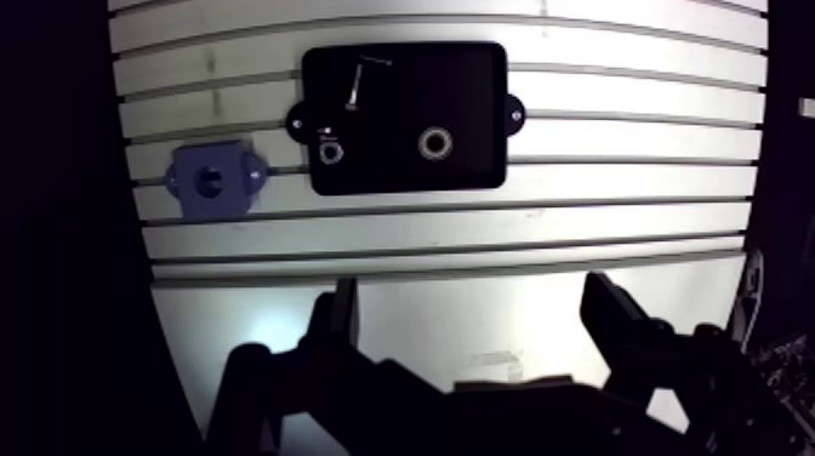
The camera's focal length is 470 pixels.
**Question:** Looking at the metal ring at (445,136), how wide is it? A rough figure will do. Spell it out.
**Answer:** Three centimetres.

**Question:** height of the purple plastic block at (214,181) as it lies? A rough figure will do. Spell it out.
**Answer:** Two centimetres.

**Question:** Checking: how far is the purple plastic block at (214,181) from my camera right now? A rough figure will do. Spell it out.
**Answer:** Forty-eight centimetres.

